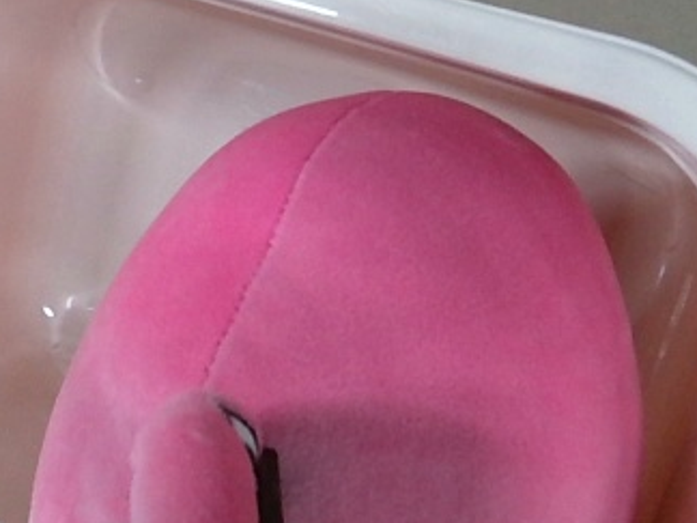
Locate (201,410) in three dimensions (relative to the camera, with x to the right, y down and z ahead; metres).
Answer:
(-0.024, 0.023, 0.133)

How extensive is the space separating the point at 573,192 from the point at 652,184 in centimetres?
10.8

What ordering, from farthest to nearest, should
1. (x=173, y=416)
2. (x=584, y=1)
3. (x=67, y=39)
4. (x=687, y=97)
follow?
1. (x=67, y=39)
2. (x=584, y=1)
3. (x=687, y=97)
4. (x=173, y=416)

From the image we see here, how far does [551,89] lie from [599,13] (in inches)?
5.77

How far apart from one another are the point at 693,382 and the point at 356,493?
0.194 meters

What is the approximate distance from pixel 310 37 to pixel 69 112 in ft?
0.422

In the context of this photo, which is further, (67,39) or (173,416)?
(67,39)

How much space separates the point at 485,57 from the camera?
0.176 m

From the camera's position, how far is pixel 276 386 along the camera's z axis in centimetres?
15.7

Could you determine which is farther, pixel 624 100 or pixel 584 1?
pixel 584 1

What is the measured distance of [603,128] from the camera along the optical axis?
0.994ft

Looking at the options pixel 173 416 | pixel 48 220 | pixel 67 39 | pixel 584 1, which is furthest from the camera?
pixel 48 220

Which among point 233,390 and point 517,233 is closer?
point 233,390

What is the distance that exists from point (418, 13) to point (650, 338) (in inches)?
7.21

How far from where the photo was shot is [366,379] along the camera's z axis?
16.2cm

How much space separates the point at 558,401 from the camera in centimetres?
17.6

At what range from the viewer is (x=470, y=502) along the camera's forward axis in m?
0.162

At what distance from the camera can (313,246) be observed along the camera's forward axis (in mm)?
174

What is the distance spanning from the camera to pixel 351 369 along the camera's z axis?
0.162 m

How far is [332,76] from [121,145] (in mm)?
112

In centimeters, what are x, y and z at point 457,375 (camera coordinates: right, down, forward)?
(2.1, 2.2, 16.8)

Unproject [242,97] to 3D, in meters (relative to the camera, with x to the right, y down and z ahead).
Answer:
(-0.046, -0.070, 0.352)

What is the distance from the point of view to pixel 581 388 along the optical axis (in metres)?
0.180
